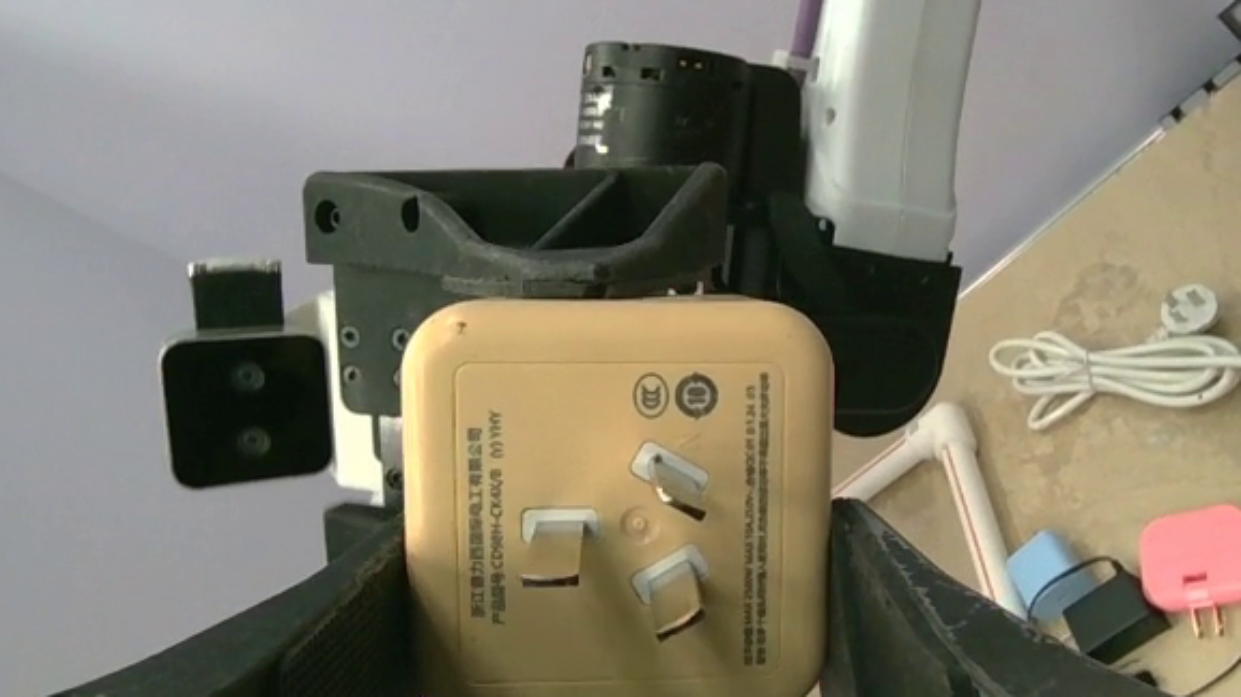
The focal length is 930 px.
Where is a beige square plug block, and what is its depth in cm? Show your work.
Pixel: (618, 422)
Opposite edges: (406, 511), (825, 506)
Size in the image = sqrt((825 - 406)^2 + (511 - 506)^2) = 419 px
Physical size ≈ 5.7 cm
Distance from the camera = focal length * physical size / size in the image = 930 * 5.7 / 419 = 12.7 cm
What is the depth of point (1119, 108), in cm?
78.0
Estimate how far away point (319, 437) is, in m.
0.26
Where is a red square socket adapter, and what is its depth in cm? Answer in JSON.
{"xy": [1199, 543], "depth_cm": 53.8}
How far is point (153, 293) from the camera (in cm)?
86.0
